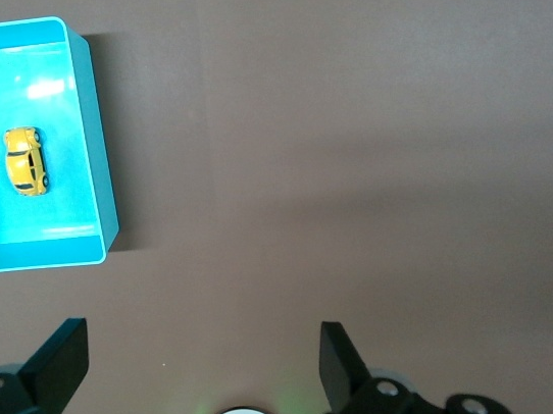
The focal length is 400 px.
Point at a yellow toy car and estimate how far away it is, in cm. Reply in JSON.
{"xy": [26, 167], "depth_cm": 57.7}
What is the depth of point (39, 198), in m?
0.63
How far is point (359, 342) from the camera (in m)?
0.67
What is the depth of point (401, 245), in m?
0.64
